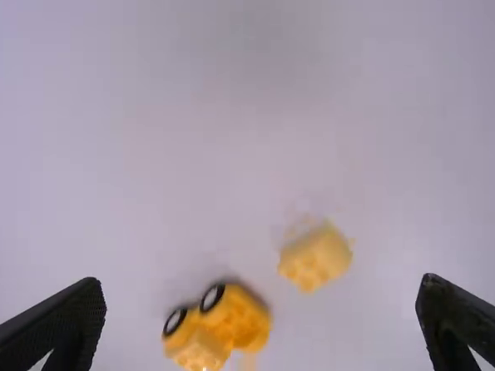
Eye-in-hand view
**Question:** If the two objects switched spots, which would shift right in the camera's view, the block seen at column 316, row 257 or the car?
A: the car
B: the block
**Answer:** A

**Question:** Sweeping your eyes right to left across the picture, which one do you see second, the car or the block seen at column 316, row 257?
A: the block
B: the car
**Answer:** B

**Question:** Trimming the image from the top edge downward, which of the car or the block seen at column 316, row 257 stays visible longer?
A: the block
B: the car
**Answer:** B

**Question:** Scanning this photo from top to bottom, which do you reach first, the car or the block seen at column 316, row 257?
A: the car
B: the block
**Answer:** B

